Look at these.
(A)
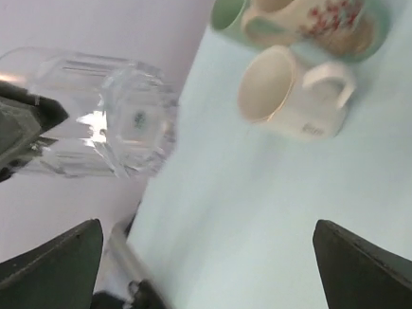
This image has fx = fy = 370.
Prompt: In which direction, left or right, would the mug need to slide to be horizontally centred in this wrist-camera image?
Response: left

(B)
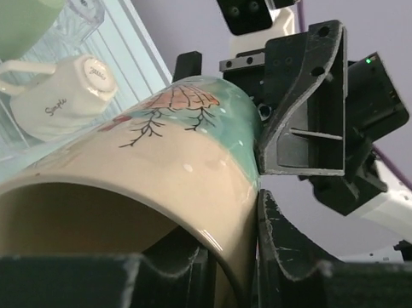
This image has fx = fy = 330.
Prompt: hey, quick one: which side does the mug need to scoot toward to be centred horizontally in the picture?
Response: right

